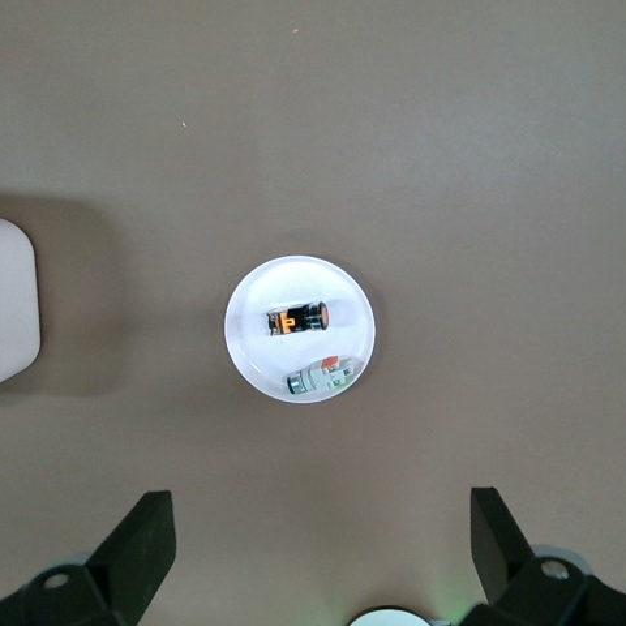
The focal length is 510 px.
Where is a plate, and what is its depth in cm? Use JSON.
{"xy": [287, 281], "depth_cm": 61.5}
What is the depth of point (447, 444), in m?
0.654
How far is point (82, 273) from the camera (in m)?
0.634
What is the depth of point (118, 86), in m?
0.588
